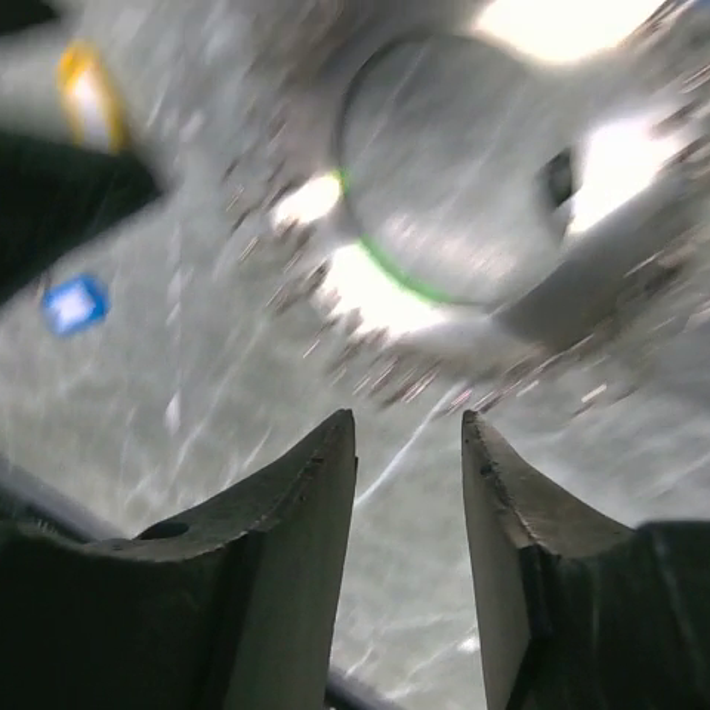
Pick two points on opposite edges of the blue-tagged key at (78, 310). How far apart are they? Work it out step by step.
Physical size ≈ 2.4 cm
Edges: (67, 282), (86, 328)
Size in pixels = √((86 − 67)² + (328 − 282)²) = 50 px
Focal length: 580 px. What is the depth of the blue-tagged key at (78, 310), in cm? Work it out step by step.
Distance from the camera = focal length × physical size / size in pixels = 580 × 2.4 / 50 = 27.8 cm
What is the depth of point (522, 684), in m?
0.07
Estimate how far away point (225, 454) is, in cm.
28.2
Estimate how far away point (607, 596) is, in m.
0.04
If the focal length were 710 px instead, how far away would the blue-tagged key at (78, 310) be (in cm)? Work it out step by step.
Distance from the camera = focal length × physical size / size in pixels = 710 × 2.4 / 50 = 34.1 cm
